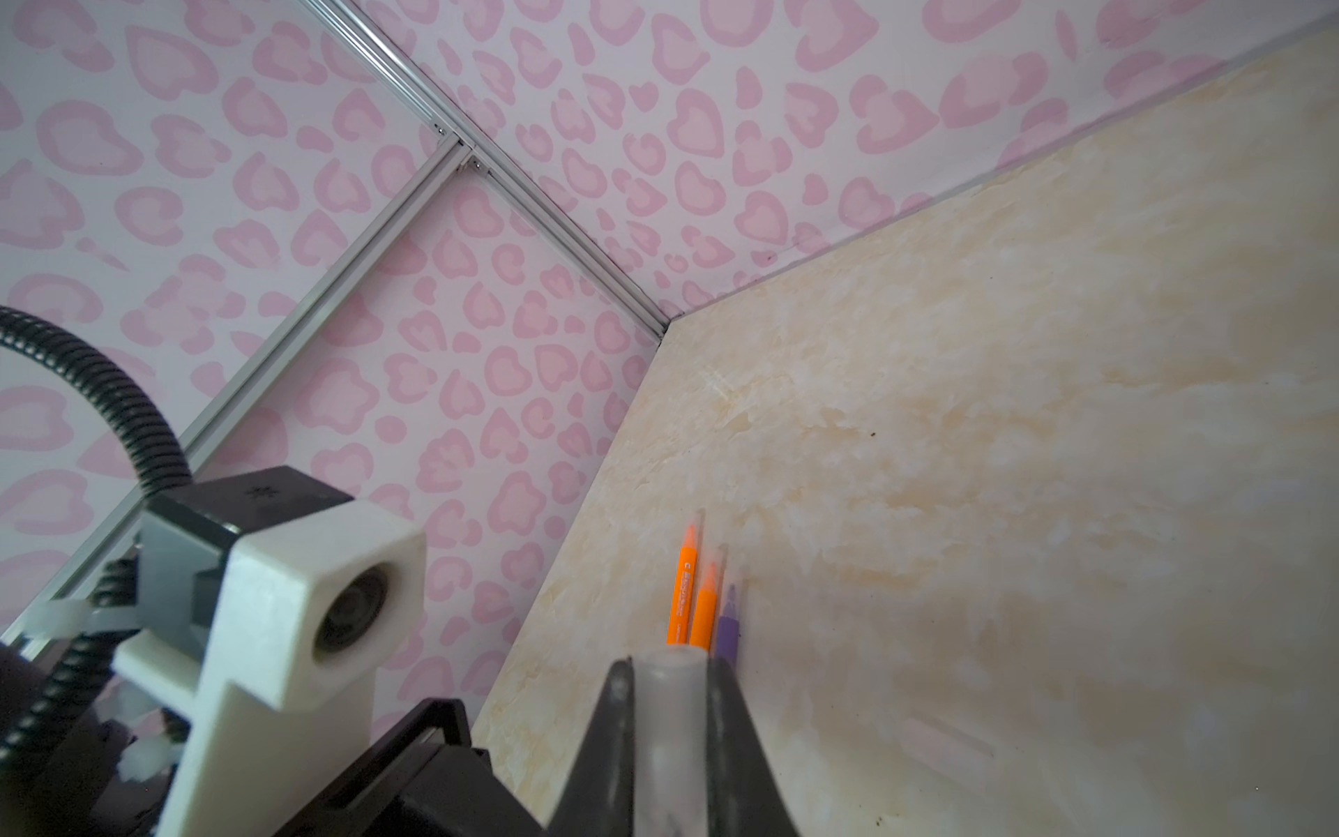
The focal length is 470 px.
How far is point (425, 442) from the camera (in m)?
0.637
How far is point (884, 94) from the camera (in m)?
0.434
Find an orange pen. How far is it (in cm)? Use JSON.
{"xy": [681, 602], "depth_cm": 39.3}
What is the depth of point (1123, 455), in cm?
23.6
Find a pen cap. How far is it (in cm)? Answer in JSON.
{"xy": [667, 669], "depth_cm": 8.5}
